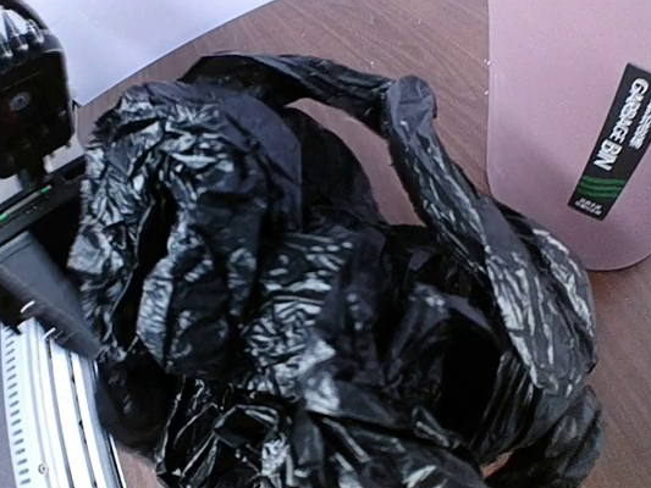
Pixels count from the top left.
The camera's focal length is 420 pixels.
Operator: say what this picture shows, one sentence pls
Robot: A crumpled black plastic bag lies on a brown wood-grain surface, next to a pink bin and some dark equipment.
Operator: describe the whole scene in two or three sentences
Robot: A shiny, crumpled black plastic bag fills most of the view on a brown wood-grain surface. A pink bin with a black label is at the upper right, and a white surface shows at the top left. Black equipment and a white and silver slatted part run along the left edge.
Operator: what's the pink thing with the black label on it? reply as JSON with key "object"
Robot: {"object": "garbage bin"}
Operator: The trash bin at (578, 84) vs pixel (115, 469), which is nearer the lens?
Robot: trash bin at (578, 84)
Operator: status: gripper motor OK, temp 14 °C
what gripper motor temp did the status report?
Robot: 14 °C
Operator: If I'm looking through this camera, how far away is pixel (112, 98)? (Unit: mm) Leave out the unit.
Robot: 579
